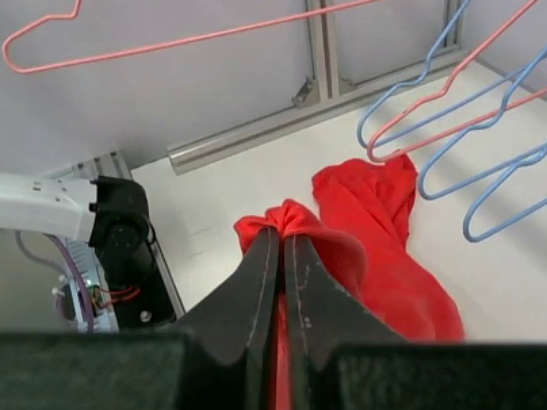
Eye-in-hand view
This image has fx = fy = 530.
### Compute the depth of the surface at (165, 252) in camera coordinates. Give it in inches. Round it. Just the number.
30

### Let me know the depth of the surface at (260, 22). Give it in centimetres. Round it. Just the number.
91

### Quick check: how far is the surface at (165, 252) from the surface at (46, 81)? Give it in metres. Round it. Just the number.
0.34

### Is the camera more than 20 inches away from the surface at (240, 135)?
yes

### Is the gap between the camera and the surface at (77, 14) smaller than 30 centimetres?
no

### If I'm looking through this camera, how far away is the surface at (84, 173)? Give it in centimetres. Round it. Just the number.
92

